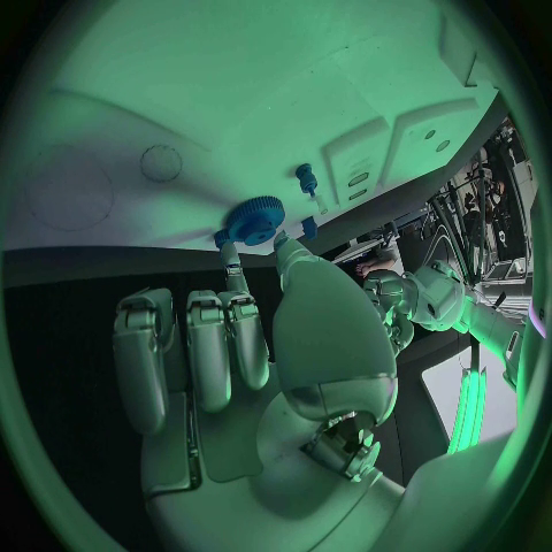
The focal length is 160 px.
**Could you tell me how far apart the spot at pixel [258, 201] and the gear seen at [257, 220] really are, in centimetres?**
1.5 cm

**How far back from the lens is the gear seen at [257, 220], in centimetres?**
13.8 cm

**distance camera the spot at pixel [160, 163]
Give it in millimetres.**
61 mm

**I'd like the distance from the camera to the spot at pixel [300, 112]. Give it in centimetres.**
6.4 cm

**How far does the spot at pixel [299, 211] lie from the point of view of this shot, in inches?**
7.2 in

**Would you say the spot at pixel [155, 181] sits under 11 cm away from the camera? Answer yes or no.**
yes

